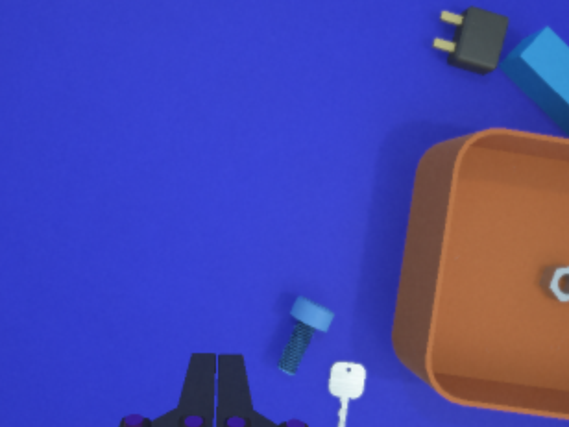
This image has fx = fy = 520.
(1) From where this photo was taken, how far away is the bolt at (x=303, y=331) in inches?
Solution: 15.4 inches
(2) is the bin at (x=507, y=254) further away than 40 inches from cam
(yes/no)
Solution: no
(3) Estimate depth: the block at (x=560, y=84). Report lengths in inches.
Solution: 16.2 inches
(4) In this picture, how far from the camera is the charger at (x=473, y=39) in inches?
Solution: 16.2 inches
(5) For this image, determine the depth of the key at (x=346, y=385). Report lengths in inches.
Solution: 16.4 inches
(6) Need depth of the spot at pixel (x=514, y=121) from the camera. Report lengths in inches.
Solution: 17.3 inches
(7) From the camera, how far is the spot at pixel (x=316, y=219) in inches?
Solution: 16.3 inches
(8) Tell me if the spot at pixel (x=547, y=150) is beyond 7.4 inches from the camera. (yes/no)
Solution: yes
